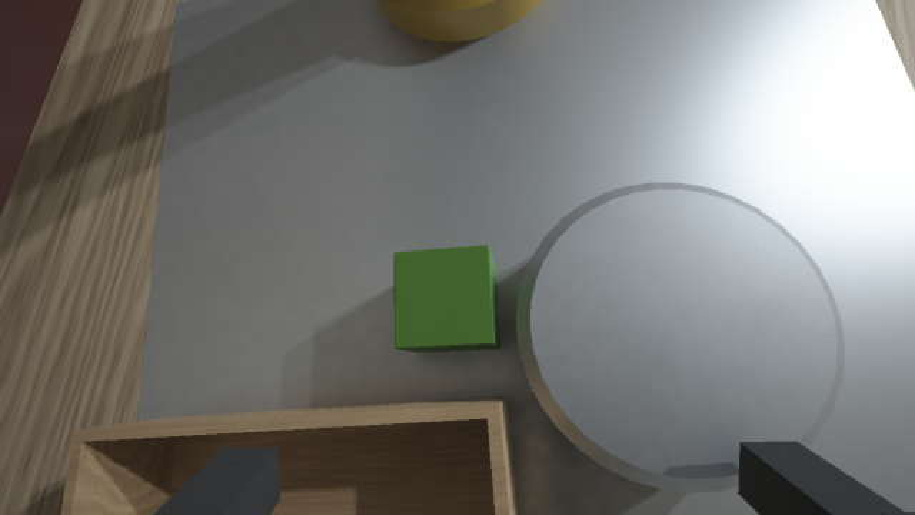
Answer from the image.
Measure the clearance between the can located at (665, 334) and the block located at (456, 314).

6 millimeters.

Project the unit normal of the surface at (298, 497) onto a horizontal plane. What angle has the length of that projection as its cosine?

90°.

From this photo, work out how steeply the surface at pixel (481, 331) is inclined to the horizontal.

0°.

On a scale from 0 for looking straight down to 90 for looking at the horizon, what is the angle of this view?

17°.

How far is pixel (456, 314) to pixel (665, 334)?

58 millimeters.

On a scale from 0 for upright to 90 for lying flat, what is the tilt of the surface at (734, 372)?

90°.

